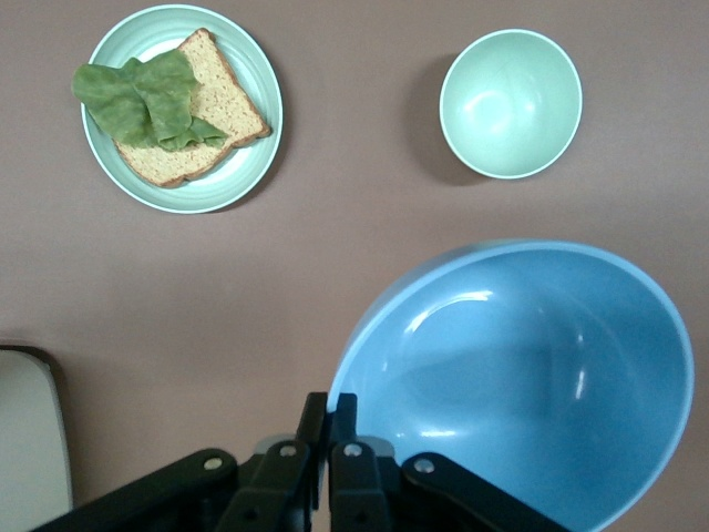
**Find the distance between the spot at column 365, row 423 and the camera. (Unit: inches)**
roughly 7.3 inches

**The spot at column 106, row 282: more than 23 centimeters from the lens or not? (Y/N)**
Y

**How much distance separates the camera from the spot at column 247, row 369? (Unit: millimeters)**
roughly 497 millimeters

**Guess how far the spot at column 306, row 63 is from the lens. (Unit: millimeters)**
roughly 445 millimeters

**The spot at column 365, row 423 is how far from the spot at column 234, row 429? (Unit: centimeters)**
roughly 37.6 centimeters

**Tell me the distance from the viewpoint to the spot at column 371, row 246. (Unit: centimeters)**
roughly 47.7 centimeters

